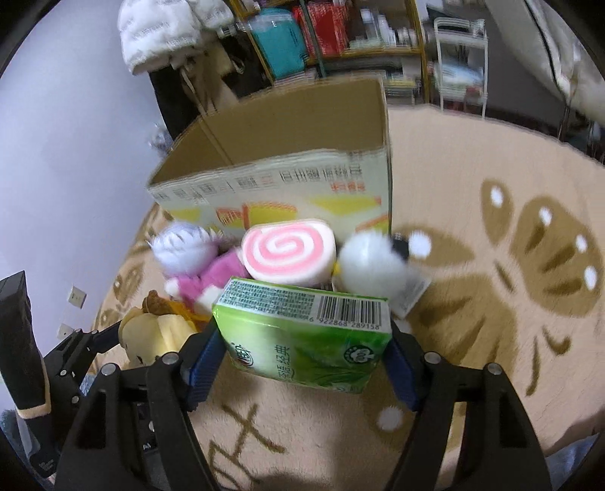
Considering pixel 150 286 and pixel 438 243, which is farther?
pixel 150 286

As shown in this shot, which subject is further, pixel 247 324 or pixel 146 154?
pixel 146 154

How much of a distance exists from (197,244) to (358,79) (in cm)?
22.8

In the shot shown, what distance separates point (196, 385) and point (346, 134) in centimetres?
28.6

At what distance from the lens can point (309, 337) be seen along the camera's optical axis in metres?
0.087

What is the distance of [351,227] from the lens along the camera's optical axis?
19.7 cm

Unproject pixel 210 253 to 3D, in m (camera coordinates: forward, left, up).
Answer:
(0.190, 0.078, -0.002)

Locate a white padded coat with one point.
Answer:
[159,33]

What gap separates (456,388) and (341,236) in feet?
0.556

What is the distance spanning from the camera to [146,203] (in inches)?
40.15

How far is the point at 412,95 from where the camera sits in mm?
757

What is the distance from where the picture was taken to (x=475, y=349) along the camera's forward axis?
0.138 metres

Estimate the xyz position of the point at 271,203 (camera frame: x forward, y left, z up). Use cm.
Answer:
(19.0, 2.5, 3.9)

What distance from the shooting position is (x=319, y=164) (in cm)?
14.1

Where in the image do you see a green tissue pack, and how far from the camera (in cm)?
[302, 329], 8.6 cm

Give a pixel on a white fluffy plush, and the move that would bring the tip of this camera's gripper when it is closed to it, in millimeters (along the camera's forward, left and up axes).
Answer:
[370, 264], offset (40, -51, 26)

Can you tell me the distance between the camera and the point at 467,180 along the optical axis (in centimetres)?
22.1

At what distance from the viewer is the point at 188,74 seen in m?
0.696

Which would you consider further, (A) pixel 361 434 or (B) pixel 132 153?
(B) pixel 132 153

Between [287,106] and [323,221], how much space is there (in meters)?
0.158
